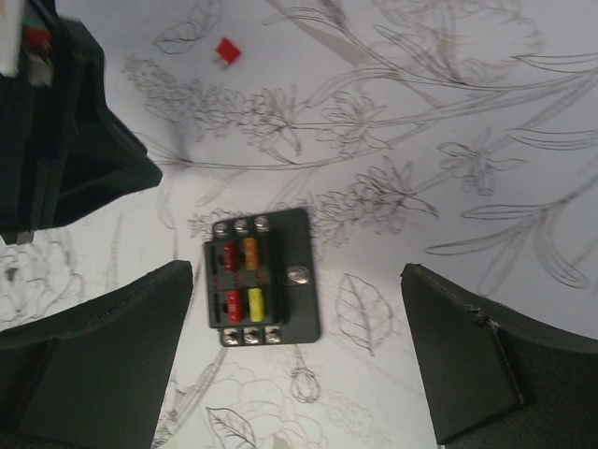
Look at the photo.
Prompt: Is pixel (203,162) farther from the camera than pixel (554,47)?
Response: Yep

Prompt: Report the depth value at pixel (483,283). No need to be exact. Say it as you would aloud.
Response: Two hundred six millimetres

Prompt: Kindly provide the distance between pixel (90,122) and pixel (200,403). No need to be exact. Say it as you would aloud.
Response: One hundred ninety-four millimetres

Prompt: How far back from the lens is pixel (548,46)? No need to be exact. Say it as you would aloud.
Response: Two hundred seven millimetres

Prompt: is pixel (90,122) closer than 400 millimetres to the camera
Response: Yep

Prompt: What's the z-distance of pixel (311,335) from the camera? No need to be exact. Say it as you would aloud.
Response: Two hundred thirty millimetres

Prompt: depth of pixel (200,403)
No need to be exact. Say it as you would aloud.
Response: Two hundred fifty-four millimetres

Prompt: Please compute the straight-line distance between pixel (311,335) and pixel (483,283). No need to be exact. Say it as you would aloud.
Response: One hundred six millimetres

